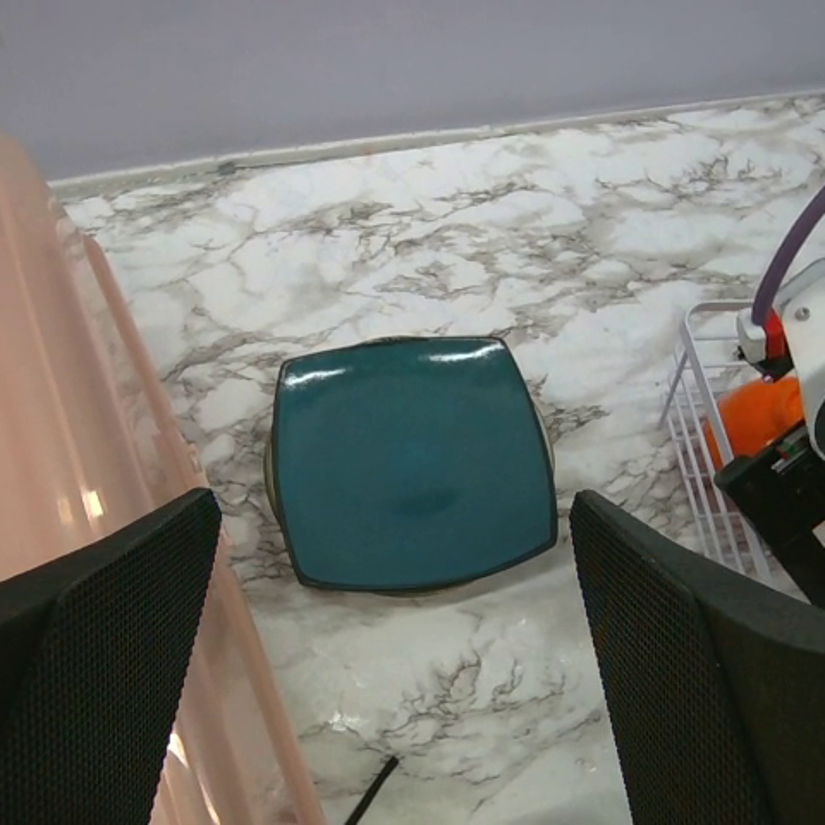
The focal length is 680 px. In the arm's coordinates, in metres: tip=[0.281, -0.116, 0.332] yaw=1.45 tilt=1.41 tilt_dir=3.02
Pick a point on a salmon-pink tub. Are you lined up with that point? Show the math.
Salmon-pink tub: at (23, 420)
Spot straight below the gripper: (391, 706)
Gap right in the picture: about -0.153 m
Gap up in the picture: about 0.078 m
Picture right, in the arm's axes = (cos(yaw), sin(yaw)) = (cos(1.45), sin(1.45)) = (0.121, 0.993)
Picture up, in the arm's axes = (-sin(yaw), cos(yaw)) = (-0.993, 0.121)
Move = gap right * picture right + gap up * picture up = -0.153 * (0.121, 0.993) + 0.078 * (-0.993, 0.121) = (-0.096, -0.142) m
Target = tip + move = (0.281, -0.116) + (-0.096, -0.142) = (0.185, -0.258) m
Length of the move = sqrt((-0.096)^2 + (-0.142)^2) = 0.171 m
Lined up (within 0.02 m)? 0.171 >= 0.02, so no
